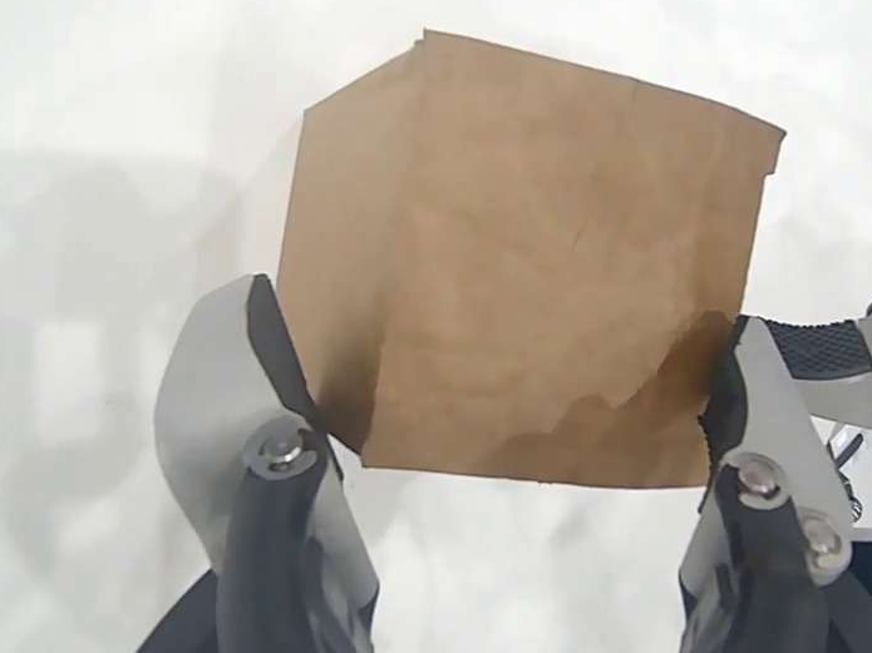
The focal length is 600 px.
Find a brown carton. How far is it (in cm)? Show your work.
Location: (532, 216)
Endpoints: (464, 474), (559, 60)
Size in the image = √((559 - 464)² + (474 - 60)²) = 425 px
True size ≈ 7.7 cm
Distance from the camera = focal length · true size / size in the image = 600 · 7.7 / 425 = 10.9 cm
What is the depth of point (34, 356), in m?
0.140
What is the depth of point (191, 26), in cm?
15.2
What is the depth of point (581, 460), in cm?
11.7
